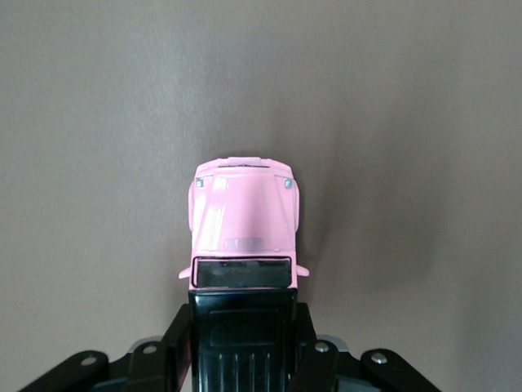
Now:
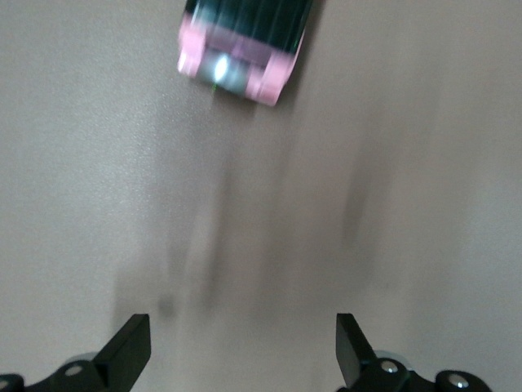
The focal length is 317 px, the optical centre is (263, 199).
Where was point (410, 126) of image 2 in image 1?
[427, 278]
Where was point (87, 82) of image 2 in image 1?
[114, 277]
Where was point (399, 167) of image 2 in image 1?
[417, 318]
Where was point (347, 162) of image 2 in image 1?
[362, 320]
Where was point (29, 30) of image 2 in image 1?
[64, 243]
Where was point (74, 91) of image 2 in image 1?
[104, 286]
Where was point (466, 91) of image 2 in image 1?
[487, 234]
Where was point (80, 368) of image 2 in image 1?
on the gripper
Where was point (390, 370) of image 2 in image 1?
on the gripper
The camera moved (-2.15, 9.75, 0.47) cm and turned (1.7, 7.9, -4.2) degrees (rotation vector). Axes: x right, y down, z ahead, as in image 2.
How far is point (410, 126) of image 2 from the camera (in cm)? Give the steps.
Match in image 1: (427, 278)
Lens distortion: small
Without the rotation = (427, 278) rotated by (-1.7, -7.9, 4.2) degrees = (370, 293)
Disparity in y = 293 − 126 = 167 px
Pixels from centre = 293 − 199 = 94 px
Depth = (focal length × move down − pixels from centre × move ahead) / disparity = (317 × 9.75 − 94 × 0.47) / 167 = (3090.75 − 44.18) / 167 = 3046.57 / 167 = 18.2 cm
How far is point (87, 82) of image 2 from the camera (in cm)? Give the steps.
Match in image 1: (114, 277)
Lens distortion: small
Without the rotation = (114, 277) rotated by (-1.7, -7.9, 4.2) degrees = (49, 280)
Disparity in y = 280 − 82 = 198 px
Pixels from centre = 280 − 199 = 81 px
Depth = (focal length × move down − pixels from centre × move ahead) / disparity = (317 × 9.75 − 81 × 0.47) / 198 = (3090.75 − 38.07) / 198 = 3052.68 / 198 = 15.4 cm
